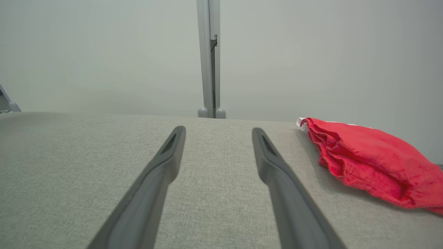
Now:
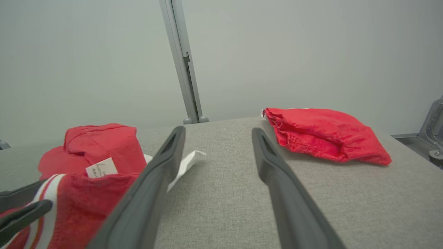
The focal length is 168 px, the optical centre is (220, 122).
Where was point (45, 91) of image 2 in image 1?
[57, 56]
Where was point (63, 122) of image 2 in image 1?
[73, 91]
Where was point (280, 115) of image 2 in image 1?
[334, 134]
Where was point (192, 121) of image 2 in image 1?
[208, 113]
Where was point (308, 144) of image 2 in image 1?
[367, 179]
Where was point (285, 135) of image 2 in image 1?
[340, 161]
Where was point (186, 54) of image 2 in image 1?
[214, 37]
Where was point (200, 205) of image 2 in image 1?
[224, 239]
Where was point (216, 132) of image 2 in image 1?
[241, 136]
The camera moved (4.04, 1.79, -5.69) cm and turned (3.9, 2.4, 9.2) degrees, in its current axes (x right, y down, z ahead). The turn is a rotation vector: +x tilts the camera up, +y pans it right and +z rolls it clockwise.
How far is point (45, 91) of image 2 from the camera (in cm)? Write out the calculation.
Same point in image 1: (57, 56)
Lens distortion: too large to triangulate
Estimated depth ≈ 65.0 cm
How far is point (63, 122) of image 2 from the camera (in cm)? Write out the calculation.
Same point in image 1: (73, 91)
Lens distortion: too large to triangulate
Estimated depth ≈ 71.6 cm
